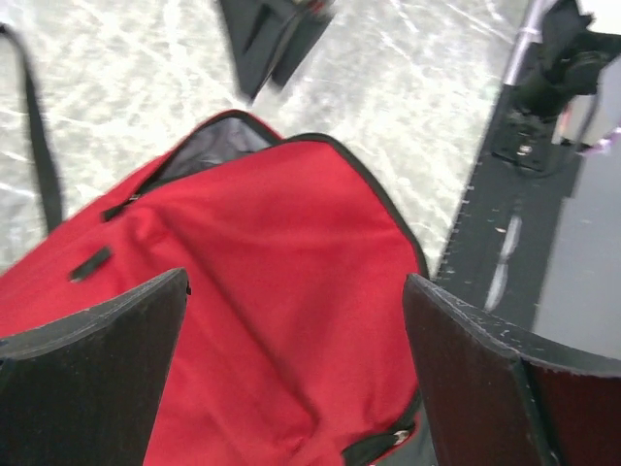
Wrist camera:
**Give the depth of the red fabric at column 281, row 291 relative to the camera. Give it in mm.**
Somewhere near 324 millimetres.

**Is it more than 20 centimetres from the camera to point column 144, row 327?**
no

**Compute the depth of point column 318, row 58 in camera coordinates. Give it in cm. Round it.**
53 centimetres from the camera.

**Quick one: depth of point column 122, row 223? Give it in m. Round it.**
0.32 metres or so.

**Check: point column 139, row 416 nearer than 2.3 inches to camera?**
no

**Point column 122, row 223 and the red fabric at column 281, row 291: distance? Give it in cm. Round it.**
Around 15 centimetres, point to point.

